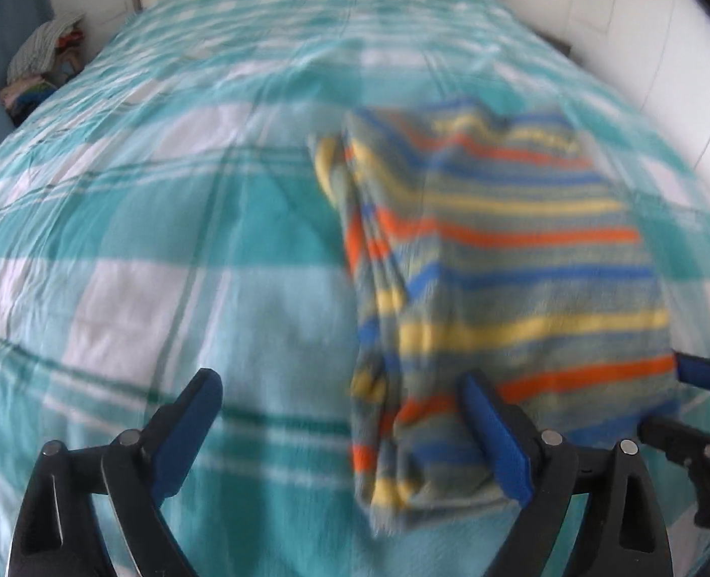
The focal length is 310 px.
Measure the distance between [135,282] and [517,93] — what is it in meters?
0.387

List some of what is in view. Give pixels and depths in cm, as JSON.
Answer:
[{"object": "striped garment", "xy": [509, 275], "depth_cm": 14.4}]

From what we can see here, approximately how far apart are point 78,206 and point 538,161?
375mm

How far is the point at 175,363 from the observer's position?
12.3 centimetres

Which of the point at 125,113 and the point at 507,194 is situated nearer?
the point at 507,194

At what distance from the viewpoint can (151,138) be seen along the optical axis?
0.712 ft

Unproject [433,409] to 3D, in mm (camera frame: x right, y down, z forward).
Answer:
(30, 45, 108)

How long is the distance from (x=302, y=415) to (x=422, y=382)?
4.8 centimetres

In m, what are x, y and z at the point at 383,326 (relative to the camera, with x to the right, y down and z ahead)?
(0.012, 0.015, 0.127)

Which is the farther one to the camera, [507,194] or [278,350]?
[507,194]

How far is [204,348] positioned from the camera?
0.418 feet

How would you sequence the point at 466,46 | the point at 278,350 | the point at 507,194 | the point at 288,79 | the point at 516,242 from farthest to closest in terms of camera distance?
the point at 466,46
the point at 288,79
the point at 507,194
the point at 516,242
the point at 278,350

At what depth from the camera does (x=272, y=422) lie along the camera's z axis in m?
0.111

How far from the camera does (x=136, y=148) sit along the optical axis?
0.211 metres

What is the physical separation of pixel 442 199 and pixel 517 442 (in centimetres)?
13.9

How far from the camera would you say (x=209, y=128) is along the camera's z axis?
0.216 meters

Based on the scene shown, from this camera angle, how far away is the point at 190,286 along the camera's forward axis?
0.470 feet

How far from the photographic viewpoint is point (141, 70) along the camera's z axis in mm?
398
